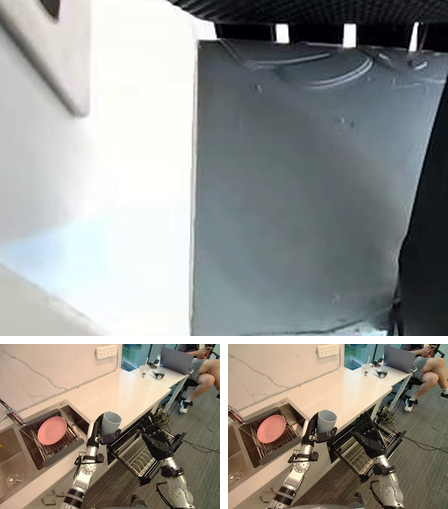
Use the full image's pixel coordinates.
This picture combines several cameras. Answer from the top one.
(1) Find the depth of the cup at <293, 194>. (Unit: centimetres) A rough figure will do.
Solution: roughly 9 cm
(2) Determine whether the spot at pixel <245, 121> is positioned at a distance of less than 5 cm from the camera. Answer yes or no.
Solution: no
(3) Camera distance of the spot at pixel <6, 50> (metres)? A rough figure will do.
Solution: roughly 0.12 m
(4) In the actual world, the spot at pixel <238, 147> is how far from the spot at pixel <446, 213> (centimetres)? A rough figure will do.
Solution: roughly 4 cm
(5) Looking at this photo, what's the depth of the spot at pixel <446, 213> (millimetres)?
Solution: roughly 58 mm
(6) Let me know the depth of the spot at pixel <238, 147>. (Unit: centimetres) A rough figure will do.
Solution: roughly 9 cm
